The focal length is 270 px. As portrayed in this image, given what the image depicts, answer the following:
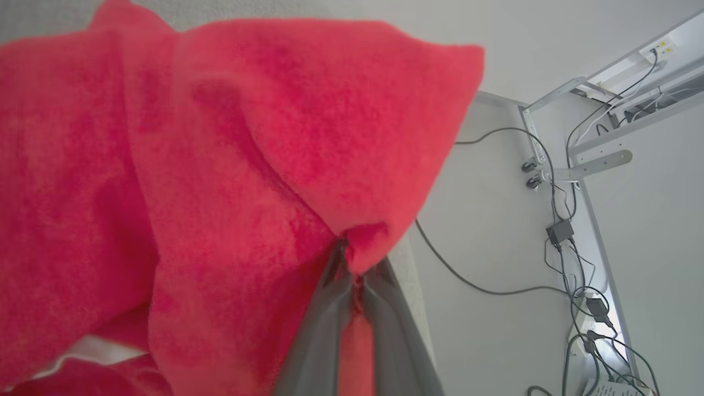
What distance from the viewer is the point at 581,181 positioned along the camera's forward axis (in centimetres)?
81.1

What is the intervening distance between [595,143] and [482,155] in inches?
15.42

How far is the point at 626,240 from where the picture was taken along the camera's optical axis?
0.709 metres

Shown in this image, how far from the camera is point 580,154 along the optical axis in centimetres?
81.2

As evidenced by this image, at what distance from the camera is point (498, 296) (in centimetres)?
58.6

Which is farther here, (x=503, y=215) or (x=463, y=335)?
(x=503, y=215)

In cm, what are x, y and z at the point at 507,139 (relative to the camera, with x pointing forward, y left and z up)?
(76.3, -44.6, 16.1)

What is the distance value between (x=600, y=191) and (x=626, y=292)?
0.284 metres

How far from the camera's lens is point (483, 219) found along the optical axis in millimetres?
634

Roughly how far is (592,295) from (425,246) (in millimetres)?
540

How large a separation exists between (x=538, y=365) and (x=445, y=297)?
28.8cm

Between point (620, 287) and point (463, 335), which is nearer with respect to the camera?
point (463, 335)

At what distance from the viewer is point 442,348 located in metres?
0.525

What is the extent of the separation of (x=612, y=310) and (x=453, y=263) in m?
0.561

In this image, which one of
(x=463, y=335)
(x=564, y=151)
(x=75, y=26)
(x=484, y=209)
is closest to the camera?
(x=75, y=26)

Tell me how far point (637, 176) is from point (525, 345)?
547 millimetres

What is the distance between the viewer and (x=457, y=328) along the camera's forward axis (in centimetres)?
53.8

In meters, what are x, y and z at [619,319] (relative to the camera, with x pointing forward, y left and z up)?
(0.710, -0.739, -0.337)

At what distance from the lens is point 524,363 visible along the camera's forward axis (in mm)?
573

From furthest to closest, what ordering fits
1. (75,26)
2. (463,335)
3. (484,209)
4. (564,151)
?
1. (564,151)
2. (484,209)
3. (463,335)
4. (75,26)

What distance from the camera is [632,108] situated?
1.018 metres

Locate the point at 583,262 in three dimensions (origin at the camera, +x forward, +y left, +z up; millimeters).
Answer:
(735, -646, -182)

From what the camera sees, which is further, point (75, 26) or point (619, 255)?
point (619, 255)
